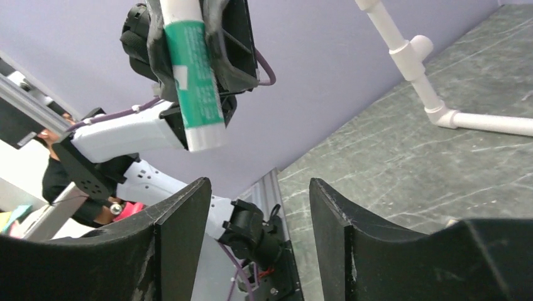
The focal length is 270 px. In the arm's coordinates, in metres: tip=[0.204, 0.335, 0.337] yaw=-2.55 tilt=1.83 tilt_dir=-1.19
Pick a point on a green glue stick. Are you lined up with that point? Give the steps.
Green glue stick: pixel (206, 135)
Spot straight below the gripper: (260, 183)
Offset right in the image ≈ 0.003 m
Offset up in the image ≈ -0.009 m (as if seen from straight overhead; perspective puts the point's pixel above the landing spot)
Image right, in the arm's axes = (cos(yaw), sin(yaw)) = (cos(-2.55), sin(-2.55)) = (-0.830, -0.558)
Image up, in the arm's axes = (-sin(yaw), cos(yaw)) = (0.558, -0.830)
Move = offset right * image right + offset up * image up = 0.003 * (-0.830, -0.558) + (-0.009) * (0.558, -0.830) = (-0.008, 0.006) m
Goal = tip + move = (0.204, 0.335) + (-0.008, 0.006) = (0.196, 0.341) m
Distance to move = sqrt((-0.008)^2 + 0.006^2) = 0.010 m
Lined up (within 0.02 m)? 0.010 < 0.02, so yes
